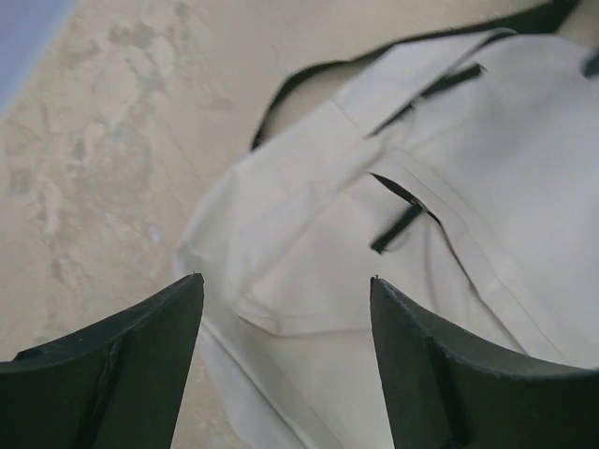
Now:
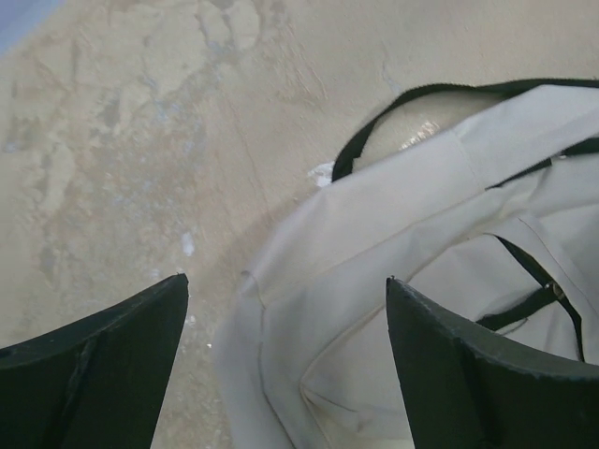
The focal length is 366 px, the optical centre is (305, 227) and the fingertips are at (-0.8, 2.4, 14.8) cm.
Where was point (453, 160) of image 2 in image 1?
[334, 122]
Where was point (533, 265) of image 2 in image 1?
[400, 190]
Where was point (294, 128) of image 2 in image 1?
[215, 128]
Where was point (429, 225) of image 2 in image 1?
[323, 176]
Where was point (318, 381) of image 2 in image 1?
[246, 302]
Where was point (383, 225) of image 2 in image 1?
[287, 184]
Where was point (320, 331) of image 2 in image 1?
[245, 269]
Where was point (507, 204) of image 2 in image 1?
[385, 146]
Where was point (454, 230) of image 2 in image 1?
[344, 176]
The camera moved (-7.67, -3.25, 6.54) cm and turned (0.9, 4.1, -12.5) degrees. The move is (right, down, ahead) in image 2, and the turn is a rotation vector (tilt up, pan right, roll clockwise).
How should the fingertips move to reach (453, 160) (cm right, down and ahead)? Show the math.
In image 1: (334, 122)
Lens distortion: small
Corrected for the turn = (334, 122) rotated by (-0.9, -4.1, 12.5) degrees = (329, 135)
Shift in x = 329 − 453 = -124 px
Pixels from centre = 329 − 305 = 24 px
Depth = (focal length × move right − pixels from centre × move ahead) ÷ shift = (366 × (-7.67) − 24 × 6.54) ÷ (-124) = (-2807.22 − 156.96) ÷ (-124) = -2964.18 ÷ (-124) = 23.9 cm
Right of the camera = (x − centre x) × depth ÷ focal length = (453 − 305) × 23.9 ÷ 366 = 9.7 cm
Down from the camera = (y − centre y) × depth ÷ focal length = (160 − 227) × 23.9 ÷ 366 = -4.4 cm
From the fingertips = (right, down, depth) − fingertips = (9.7, -4.4, 23.9) − (-0.8, 2.4, 14.8) = (10.5, -6.8, 9.1) cm
If I closed now, would that point be between the fingertips? no
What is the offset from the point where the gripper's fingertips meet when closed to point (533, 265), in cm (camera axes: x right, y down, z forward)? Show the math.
In image 1: (400, 190)
Lens distortion: small
Corrected for the turn = (400, 190) rotated by (-0.9, -4.1, 12.5) degrees = (378, 215)
Shift in x = 378 − 533 = -155 px
Pixels from centre = 378 − 305 = 73 px
Depth = (focal length × move right − pixels from centre × move ahead) ÷ shift = (366 × (-7.67) − 73 × 6.54) ÷ (-155) = (-2807.22 − 477.42) ÷ (-155) = -3284.64 ÷ (-155) = 21.2 cm
Right of the camera = (x − centre x) × depth ÷ focal length = (533 − 305) × 21.2 ÷ 366 = 13.2 cm
Down from the camera = (y − centre y) × depth ÷ focal length = (265 − 227) × 21.2 ÷ 366 = 2.2 cm
From the fingertips = (right, down, depth) − fingertips = (13.2, 2.2, 21.2) − (-0.8, 2.4, 14.8) = (14.0, -0.2, 6.4) cm
If I closed now, would that point be between the fingertips? no
